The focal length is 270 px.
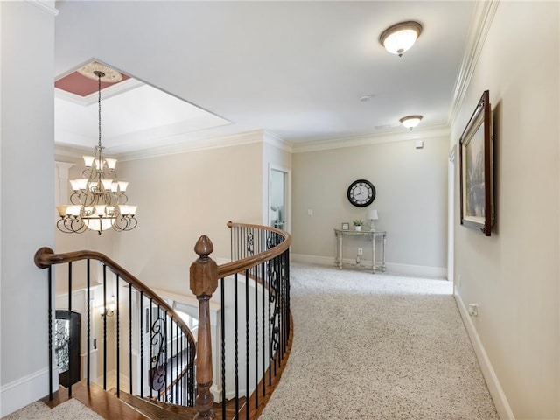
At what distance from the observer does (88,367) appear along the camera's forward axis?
1538mm

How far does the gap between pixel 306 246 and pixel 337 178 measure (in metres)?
1.53

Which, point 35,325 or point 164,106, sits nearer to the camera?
point 35,325

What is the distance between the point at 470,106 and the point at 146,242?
6.29 m

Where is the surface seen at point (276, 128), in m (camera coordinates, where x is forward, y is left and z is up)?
(4.57, 0.07, 1.39)

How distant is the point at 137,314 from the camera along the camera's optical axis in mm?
5805

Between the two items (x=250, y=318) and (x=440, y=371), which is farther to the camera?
(x=250, y=318)

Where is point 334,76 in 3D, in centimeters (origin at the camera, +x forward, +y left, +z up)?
(280, -57, 139)

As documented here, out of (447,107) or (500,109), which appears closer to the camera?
(500,109)

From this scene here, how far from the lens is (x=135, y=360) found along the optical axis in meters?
5.82

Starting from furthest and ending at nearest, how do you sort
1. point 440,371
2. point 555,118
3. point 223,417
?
point 440,371 > point 223,417 > point 555,118

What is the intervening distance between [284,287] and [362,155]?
3436 mm

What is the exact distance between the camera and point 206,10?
1.88 m

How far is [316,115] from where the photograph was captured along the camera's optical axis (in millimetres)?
3924

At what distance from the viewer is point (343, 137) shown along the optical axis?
5.11m

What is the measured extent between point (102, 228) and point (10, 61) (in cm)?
239

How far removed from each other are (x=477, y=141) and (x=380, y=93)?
4.90ft

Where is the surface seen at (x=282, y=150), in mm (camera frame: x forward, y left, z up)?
(5352, -44, 1193)

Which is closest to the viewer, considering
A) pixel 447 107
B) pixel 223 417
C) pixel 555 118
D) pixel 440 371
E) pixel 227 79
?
pixel 555 118

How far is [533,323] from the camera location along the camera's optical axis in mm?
1153

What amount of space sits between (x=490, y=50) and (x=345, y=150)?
339cm

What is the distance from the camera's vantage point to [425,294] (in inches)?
139

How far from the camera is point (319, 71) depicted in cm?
270
